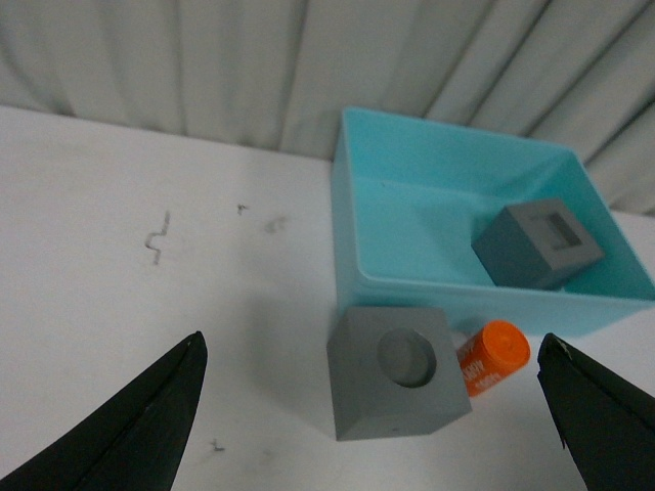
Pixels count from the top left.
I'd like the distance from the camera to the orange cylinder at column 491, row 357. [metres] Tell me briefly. The camera is 0.340 meters from the orange cylinder at column 491, row 357.
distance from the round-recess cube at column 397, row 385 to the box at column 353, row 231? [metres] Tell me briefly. 0.134 meters
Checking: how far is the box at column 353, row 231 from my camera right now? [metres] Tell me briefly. The depth is 0.364 meters.
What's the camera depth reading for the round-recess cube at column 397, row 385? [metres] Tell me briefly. About 0.307 meters from the camera.
